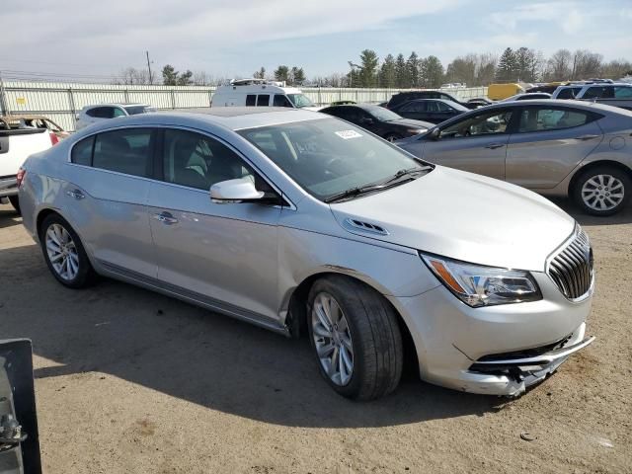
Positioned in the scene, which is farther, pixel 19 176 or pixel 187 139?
pixel 19 176

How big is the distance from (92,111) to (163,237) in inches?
656

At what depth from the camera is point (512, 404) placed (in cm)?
312

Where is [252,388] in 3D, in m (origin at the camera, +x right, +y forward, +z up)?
(-0.41, 3.44, -0.96)

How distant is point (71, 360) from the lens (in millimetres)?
3891

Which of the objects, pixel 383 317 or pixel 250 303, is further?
pixel 250 303

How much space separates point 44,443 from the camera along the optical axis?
3.01 meters

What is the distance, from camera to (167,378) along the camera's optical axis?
11.8ft

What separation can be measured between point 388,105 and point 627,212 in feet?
54.5

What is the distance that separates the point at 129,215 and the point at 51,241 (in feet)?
4.85

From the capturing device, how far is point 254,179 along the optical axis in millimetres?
3594

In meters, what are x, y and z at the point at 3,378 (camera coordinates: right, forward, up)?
(-1.25, 2.17, -0.57)

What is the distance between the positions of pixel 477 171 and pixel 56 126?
1302 cm

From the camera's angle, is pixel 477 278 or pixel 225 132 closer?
pixel 477 278

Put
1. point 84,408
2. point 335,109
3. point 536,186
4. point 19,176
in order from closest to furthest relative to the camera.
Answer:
point 84,408, point 19,176, point 536,186, point 335,109

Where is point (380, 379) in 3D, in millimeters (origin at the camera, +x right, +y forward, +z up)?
(365, 3053, -806)

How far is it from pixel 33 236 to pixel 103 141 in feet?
4.80

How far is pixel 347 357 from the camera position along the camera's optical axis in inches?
126

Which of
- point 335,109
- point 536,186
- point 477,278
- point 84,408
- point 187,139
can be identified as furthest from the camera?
point 335,109

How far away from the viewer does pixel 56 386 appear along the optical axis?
3.57m

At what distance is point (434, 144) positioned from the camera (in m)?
8.45

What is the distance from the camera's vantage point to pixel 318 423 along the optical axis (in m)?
3.06

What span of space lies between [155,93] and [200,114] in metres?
29.7
